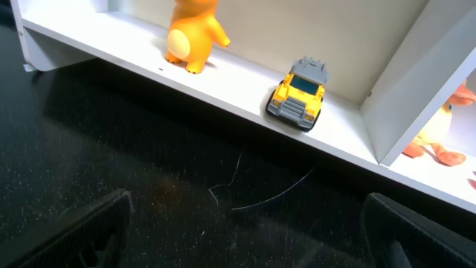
**Question:** How much jaw opening does the truck require (metres)?
**Answer:** 0.054 m.

**Question:** Depth reading at the truck (metres)?
**Answer:** 0.279 m.

**Question:** I want to know how far the shelf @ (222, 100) is from the truck @ (299, 94). I need it in metres.
**Answer:** 0.096 m.

